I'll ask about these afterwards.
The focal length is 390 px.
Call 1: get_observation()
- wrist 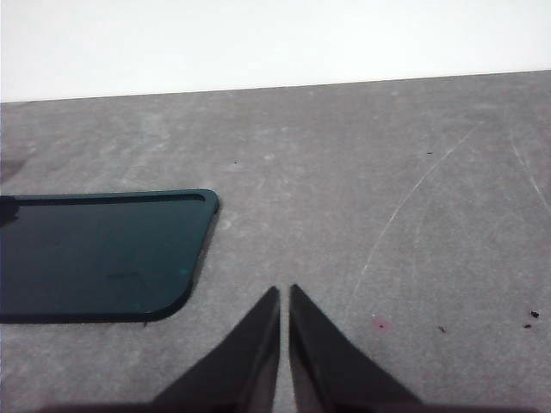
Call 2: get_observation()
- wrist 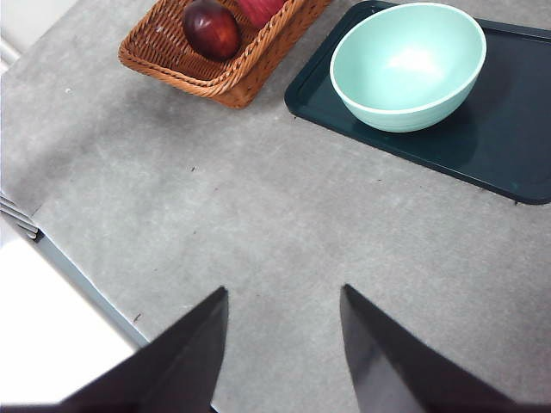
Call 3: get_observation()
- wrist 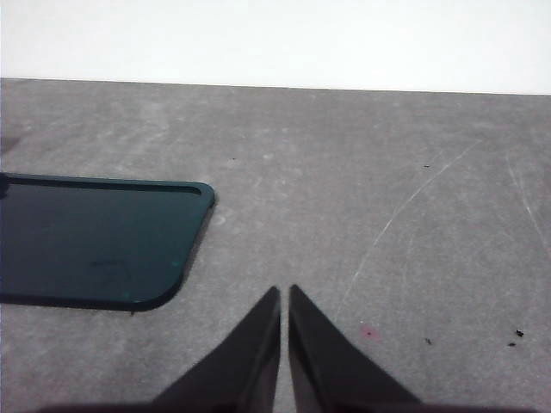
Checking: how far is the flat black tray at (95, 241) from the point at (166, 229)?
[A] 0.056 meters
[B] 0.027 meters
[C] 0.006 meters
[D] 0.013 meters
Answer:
[A]
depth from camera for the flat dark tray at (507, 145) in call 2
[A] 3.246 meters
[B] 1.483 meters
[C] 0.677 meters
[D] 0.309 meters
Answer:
[D]
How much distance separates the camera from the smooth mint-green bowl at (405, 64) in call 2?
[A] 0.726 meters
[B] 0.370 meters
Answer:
[B]
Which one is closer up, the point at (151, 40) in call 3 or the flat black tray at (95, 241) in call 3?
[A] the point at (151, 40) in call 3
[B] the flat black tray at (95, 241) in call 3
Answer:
[B]
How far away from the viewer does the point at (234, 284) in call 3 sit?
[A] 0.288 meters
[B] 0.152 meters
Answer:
[A]
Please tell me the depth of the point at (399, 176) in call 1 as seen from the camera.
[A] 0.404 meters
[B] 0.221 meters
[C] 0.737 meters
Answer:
[A]
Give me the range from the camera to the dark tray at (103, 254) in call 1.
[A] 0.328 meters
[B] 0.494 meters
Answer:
[A]
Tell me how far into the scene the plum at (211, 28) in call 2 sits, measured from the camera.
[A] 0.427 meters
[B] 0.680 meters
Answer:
[A]
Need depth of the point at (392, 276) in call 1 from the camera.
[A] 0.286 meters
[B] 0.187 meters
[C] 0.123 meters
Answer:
[A]
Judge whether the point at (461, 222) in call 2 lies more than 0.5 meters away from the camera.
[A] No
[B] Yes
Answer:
[A]
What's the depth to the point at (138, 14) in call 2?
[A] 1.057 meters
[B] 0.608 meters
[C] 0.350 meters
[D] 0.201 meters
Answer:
[B]
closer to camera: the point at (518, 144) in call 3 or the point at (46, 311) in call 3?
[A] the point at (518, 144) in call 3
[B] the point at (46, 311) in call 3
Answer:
[B]
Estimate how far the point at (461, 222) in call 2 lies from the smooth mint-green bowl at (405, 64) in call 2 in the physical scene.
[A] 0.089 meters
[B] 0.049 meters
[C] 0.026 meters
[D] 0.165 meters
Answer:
[D]
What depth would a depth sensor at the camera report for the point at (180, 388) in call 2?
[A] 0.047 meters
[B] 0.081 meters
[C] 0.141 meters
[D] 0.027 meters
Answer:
[B]
